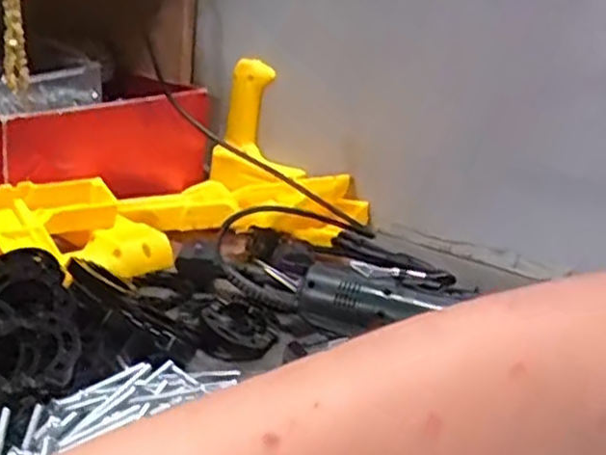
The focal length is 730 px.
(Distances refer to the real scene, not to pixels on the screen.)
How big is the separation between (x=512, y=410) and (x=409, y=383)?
0.095ft

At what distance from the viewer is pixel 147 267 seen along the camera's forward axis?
613mm

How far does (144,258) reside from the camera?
0.61 m

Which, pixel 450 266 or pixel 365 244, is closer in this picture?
pixel 365 244

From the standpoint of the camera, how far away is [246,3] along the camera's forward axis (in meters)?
0.79

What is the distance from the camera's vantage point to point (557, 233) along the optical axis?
767mm

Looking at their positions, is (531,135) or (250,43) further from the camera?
(250,43)

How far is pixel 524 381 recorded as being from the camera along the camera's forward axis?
0.21m

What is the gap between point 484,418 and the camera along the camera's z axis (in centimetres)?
20.5

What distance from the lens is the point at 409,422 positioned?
0.663ft

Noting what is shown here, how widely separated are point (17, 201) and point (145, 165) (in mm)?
202

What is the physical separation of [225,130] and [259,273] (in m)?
0.28

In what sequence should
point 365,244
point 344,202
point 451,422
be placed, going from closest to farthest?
point 451,422, point 365,244, point 344,202

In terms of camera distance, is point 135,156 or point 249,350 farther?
point 135,156

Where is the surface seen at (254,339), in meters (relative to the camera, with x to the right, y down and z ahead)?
(-0.033, 0.076, 0.497)

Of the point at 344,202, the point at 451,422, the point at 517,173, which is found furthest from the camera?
the point at 344,202

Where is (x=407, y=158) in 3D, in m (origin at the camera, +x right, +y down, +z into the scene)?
(0.110, -0.073, 0.780)

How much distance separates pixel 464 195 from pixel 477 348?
0.57 meters

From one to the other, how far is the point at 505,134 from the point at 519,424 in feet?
1.57

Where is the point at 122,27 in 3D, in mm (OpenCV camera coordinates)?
(-202, -224, 818)

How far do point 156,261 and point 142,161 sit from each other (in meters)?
0.20

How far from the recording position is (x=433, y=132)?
2.358 ft

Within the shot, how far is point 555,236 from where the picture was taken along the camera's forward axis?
2.530ft
